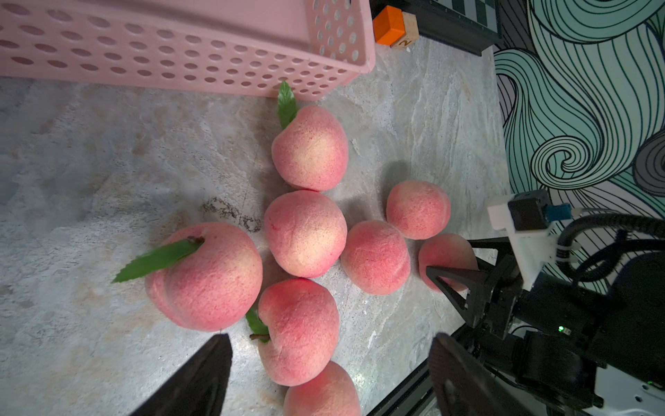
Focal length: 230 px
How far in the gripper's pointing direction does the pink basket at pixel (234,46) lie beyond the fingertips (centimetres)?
12.6
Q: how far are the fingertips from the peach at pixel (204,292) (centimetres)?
9.1
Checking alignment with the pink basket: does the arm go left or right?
left
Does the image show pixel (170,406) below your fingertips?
yes
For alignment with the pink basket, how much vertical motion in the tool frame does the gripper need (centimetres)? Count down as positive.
-11.0
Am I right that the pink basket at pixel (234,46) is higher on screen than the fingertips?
yes
